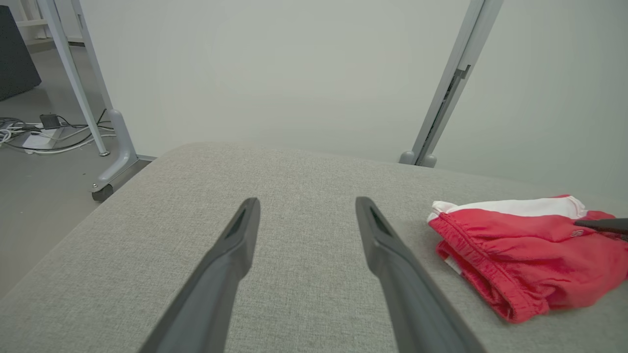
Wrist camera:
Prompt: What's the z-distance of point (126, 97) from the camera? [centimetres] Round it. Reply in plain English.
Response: Relative to the camera, point (126, 97) sits at a depth of 75 cm.

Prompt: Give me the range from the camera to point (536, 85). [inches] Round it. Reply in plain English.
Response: In this image, the depth of point (536, 85) is roughly 24 in.

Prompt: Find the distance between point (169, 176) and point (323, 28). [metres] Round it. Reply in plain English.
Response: Between point (169, 176) and point (323, 28), the distance is 0.51 m.

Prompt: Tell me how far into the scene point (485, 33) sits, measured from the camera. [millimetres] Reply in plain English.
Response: The distance between the lens and point (485, 33) is 557 mm.

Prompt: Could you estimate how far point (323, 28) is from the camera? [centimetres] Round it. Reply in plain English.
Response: The camera sees point (323, 28) at a depth of 59 cm.

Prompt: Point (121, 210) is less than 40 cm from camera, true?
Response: Yes.

